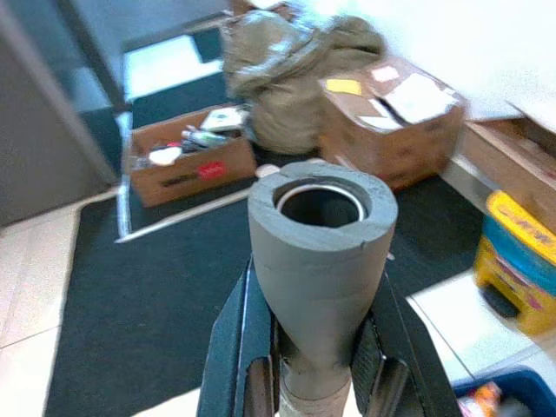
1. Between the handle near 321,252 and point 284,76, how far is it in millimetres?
Around 1184 mm.
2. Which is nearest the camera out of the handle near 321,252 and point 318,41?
The handle near 321,252.
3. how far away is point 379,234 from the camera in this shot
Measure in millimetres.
Around 61 mm.
